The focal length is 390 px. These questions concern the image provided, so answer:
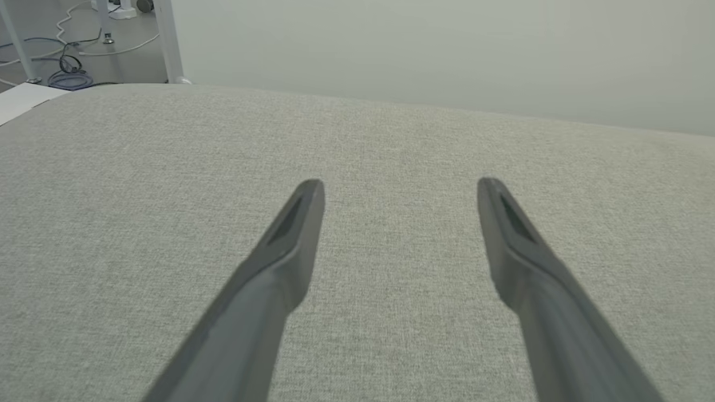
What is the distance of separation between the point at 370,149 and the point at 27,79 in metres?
1.326

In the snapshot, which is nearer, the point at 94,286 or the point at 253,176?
the point at 94,286

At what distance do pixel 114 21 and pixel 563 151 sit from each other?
75.67 inches

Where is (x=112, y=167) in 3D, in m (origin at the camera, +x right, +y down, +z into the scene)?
(-0.191, -0.027, 0.313)

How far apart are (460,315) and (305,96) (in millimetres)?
313

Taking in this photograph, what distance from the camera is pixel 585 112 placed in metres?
0.670

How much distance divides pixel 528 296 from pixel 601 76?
71.4 centimetres

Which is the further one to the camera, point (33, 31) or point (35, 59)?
point (33, 31)

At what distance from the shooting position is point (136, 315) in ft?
0.719

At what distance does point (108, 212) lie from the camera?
27.5 centimetres

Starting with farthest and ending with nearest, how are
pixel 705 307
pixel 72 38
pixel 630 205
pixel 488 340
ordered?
pixel 72 38 > pixel 630 205 > pixel 705 307 > pixel 488 340

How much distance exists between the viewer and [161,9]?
62.2 cm

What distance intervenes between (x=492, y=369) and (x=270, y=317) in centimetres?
17.3

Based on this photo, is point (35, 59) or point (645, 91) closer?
point (645, 91)

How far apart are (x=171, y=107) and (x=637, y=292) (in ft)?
1.406

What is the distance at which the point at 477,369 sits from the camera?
0.681 ft

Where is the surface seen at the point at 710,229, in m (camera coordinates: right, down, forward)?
(0.292, 0.025, 0.298)

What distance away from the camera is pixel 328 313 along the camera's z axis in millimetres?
226

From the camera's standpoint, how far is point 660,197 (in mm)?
326

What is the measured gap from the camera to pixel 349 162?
33.1cm

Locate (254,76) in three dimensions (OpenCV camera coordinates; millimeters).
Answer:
(-182, -224, 687)

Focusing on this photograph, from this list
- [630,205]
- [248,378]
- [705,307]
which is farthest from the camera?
[630,205]

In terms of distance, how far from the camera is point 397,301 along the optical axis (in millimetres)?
233
